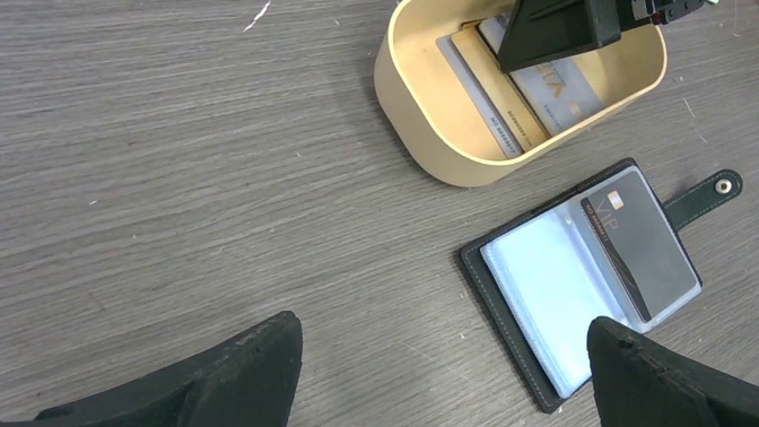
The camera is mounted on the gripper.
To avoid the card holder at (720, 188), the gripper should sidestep left.
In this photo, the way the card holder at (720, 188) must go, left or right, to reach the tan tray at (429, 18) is left.
